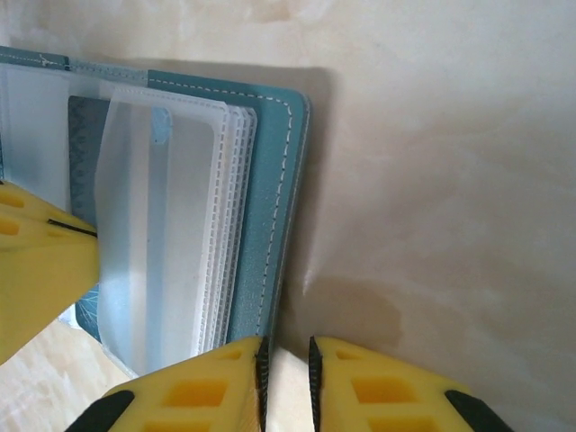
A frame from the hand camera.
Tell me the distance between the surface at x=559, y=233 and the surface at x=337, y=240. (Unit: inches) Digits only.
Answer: 1.7
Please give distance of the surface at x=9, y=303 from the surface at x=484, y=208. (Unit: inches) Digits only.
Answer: 4.3
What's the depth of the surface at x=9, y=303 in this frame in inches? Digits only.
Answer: 3.4
